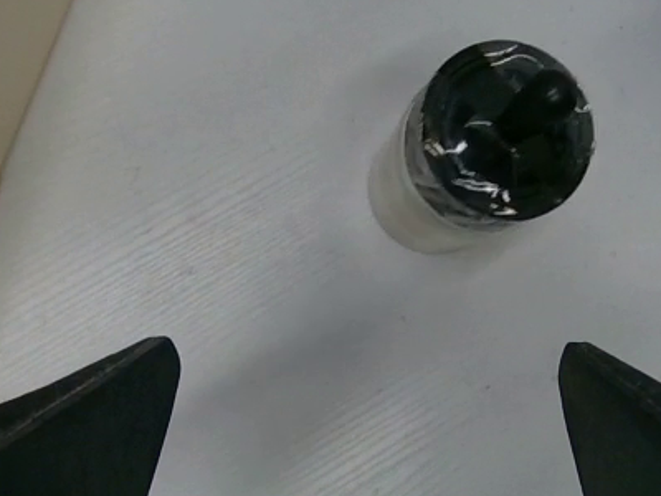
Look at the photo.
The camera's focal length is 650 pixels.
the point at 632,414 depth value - 98 millimeters
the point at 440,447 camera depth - 304 millimeters
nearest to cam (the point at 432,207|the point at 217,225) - the point at 432,207
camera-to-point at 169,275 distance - 303 millimeters
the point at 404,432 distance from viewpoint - 303 millimeters
